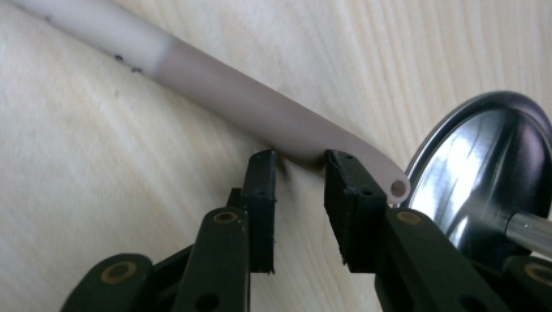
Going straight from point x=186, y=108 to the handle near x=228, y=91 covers 2.8 cm.
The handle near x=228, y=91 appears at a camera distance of 8.4 cm.
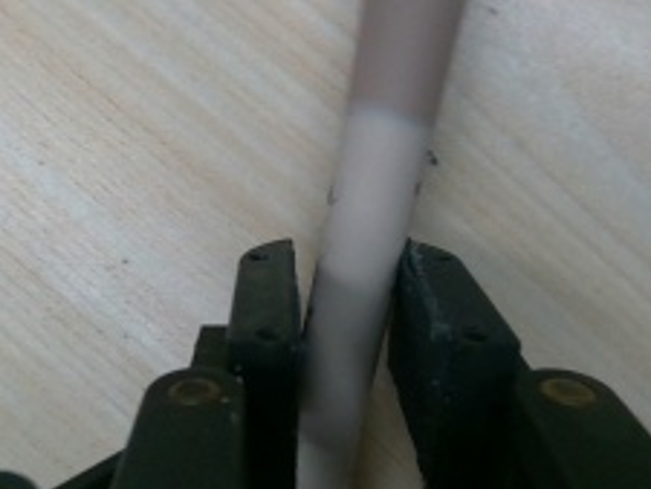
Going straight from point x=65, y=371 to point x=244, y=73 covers 6.9 cm.
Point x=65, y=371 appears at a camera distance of 12.3 cm.
